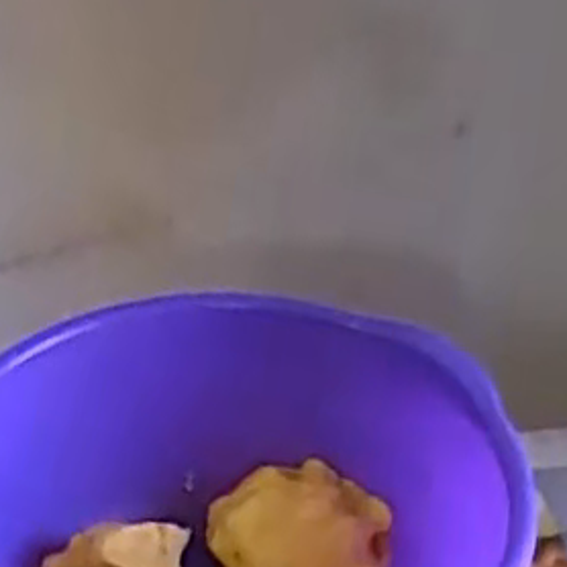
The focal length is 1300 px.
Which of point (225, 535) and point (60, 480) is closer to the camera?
point (225, 535)

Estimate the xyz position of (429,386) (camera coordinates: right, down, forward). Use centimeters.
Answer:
(9.5, 6.7, 84.5)

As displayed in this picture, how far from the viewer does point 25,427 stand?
888 mm

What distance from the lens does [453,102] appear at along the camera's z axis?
1.150 meters

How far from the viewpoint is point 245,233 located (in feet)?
3.900

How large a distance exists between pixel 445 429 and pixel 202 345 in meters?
0.173

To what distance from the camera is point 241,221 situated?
1.181m

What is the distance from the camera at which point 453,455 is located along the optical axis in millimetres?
870

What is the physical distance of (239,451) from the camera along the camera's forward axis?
92.6cm

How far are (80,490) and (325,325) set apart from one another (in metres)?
0.229

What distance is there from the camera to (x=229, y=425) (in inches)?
36.02

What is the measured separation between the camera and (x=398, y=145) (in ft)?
3.883

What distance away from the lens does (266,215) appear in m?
1.168

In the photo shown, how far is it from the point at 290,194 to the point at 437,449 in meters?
0.352

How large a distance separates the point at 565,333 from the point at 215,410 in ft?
2.870

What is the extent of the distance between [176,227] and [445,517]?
416 mm

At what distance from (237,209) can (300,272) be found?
8.7cm

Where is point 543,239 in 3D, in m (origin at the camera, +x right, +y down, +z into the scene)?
(0.314, -0.052, 1.574)

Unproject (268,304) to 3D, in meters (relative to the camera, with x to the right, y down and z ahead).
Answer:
(-0.010, 0.015, 0.864)
